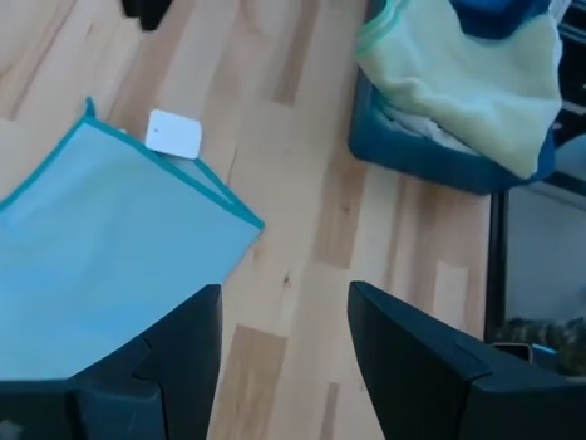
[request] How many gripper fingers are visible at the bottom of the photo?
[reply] Two fingers
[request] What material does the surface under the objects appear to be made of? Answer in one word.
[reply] Wood
[request] how far ahead of the gripper tips is the towel at (79, 252) along its axis
Answer in a sentence.
[reply] The towel at (79, 252) lies ahead of the gripper tips, along the gripper axis, by 21.6 centimetres.
[request] how far sideways is the towel at (79, 252) from the tool tip
Answer in a sentence.
[reply] The TCP must translate sideways to align with the towel at (79, 252), by 15.0 centimetres to the left.
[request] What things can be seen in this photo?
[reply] A light blue cloth with a teal edge, a small white square object, a blue bin with pale yellow cloth in it, and black gripper fingers on a wooden surface.
